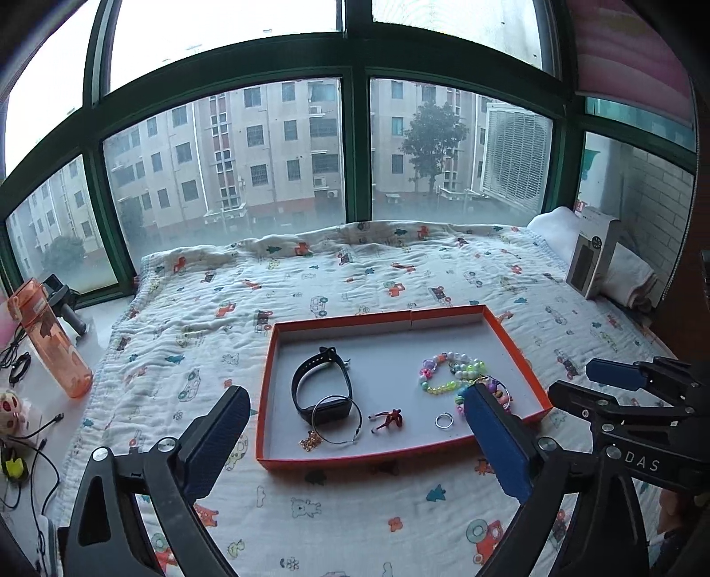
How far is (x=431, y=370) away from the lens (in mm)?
315

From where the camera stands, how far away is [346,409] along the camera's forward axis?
262 millimetres

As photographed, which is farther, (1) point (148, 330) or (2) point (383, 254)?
(2) point (383, 254)

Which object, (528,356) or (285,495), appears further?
(528,356)

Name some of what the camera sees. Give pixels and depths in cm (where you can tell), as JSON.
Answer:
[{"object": "grey box", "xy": [593, 253]}, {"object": "red clip", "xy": [391, 420], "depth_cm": 25.4}, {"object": "small silver ring", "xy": [444, 420]}, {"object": "orange-rimmed tray", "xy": [266, 400], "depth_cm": 27.0}, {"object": "thin silver bangle", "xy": [335, 420]}, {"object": "black watch band", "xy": [306, 377]}]

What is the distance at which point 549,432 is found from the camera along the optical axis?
22.7 centimetres

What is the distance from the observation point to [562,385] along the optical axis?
13.6 cm

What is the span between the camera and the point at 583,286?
0.42m

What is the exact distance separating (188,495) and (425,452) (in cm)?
21.4

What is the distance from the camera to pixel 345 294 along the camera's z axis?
0.45 meters

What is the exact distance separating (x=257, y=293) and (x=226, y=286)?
72 mm

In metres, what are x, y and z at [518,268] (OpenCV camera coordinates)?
(0.355, -0.087, 0.513)

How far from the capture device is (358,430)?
0.828 ft

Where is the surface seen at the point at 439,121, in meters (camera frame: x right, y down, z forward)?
(0.193, -0.428, 0.495)

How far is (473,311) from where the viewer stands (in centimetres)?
37.5

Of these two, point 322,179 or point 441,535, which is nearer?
point 441,535

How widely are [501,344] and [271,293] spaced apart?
370mm

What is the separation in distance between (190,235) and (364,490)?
0.61 m
